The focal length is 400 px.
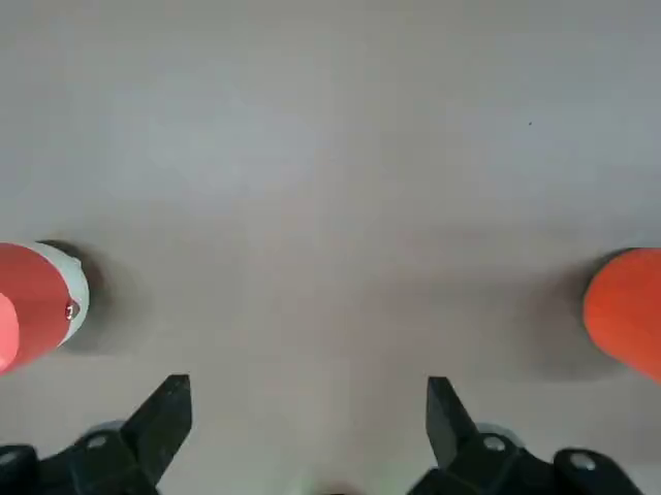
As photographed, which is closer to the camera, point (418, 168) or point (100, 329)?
point (418, 168)

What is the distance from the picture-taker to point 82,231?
0.647m

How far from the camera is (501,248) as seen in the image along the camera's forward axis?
0.625 metres

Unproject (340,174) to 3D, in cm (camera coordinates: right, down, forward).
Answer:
(1.2, -12.1, 61.6)

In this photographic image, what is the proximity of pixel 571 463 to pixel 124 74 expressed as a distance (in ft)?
2.334

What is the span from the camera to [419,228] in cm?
62.5

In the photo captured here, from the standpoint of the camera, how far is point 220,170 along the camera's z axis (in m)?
0.623

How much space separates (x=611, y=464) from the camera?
90 millimetres

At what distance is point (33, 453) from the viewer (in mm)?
104

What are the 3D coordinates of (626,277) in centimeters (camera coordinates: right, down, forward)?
(41.2, 3.5, 55.6)

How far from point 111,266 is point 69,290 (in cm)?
7.9

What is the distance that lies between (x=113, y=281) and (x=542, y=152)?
710 mm

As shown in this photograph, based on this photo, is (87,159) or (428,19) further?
(87,159)

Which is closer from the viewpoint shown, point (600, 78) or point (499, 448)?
point (499, 448)

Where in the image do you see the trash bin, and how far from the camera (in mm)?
[627, 309], 529 mm

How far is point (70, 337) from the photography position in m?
0.679

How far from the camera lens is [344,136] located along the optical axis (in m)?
0.607

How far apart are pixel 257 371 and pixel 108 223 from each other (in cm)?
34.3
